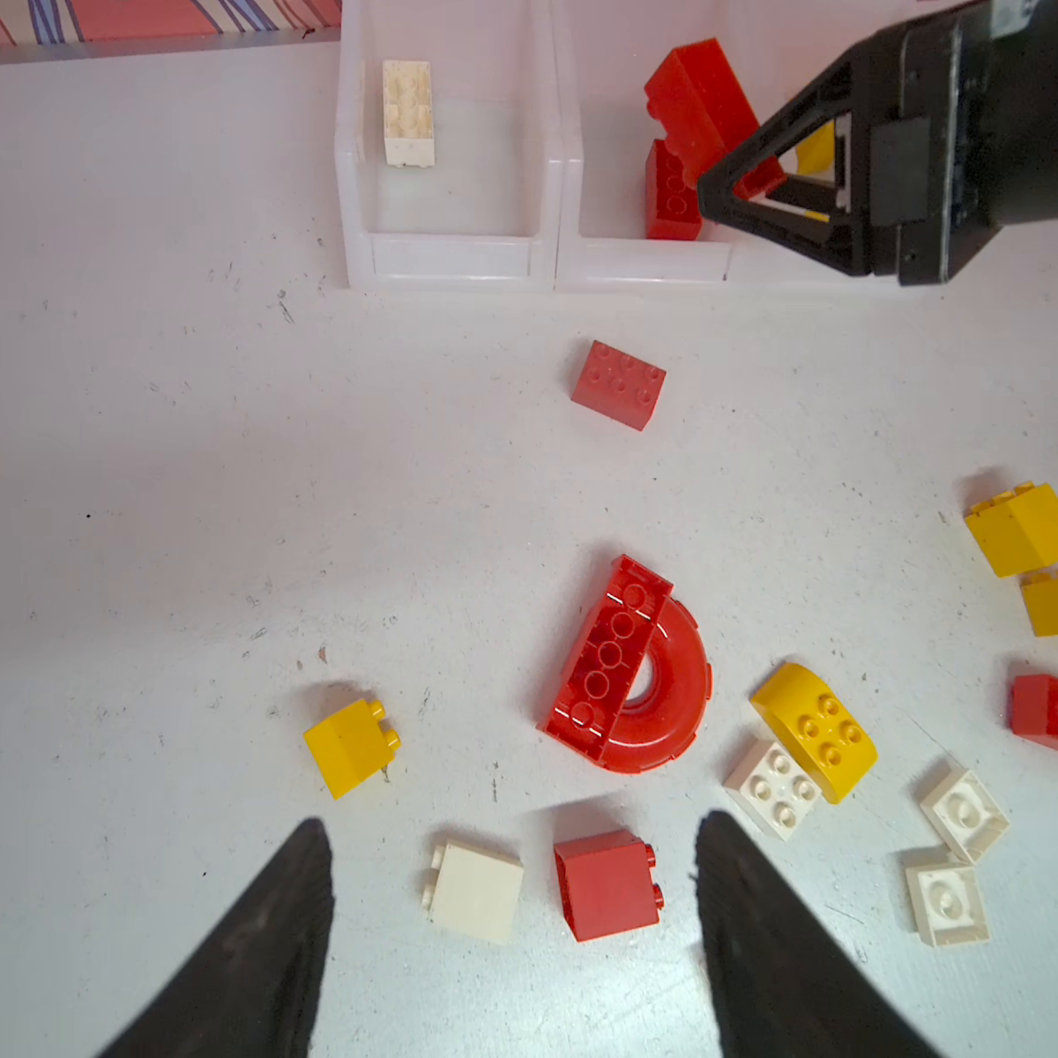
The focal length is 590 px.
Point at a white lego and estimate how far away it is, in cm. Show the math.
Position in the image: (478, 892)
Endpoints: (428, 879), (517, 900)
Size in pixels = √((517 − 428)² + (900 − 879)²) = 91 px
True size ≈ 4.2 cm
Distance from the camera = focal length × true size ÷ size in pixels = 590 × 4.2 ÷ 91 = 27.2 cm
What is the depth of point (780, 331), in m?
0.39
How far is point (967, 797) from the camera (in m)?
0.31
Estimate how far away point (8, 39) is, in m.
0.42
